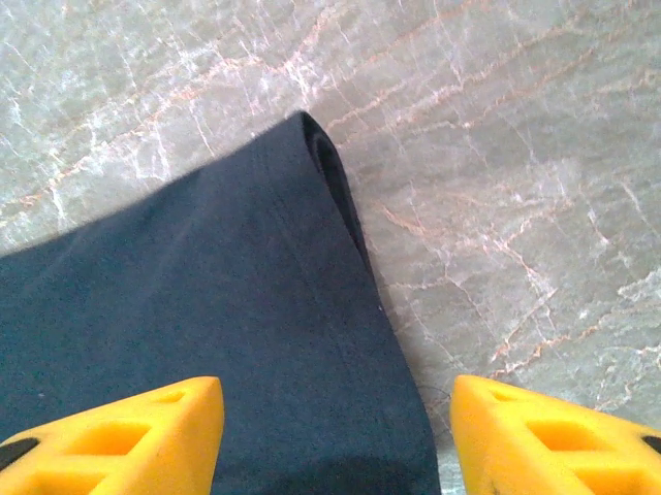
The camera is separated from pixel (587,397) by 14cm.
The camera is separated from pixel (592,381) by 14cm.
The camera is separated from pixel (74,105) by 22cm.
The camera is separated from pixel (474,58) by 17cm.
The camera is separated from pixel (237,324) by 16cm.
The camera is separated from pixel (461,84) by 17cm.
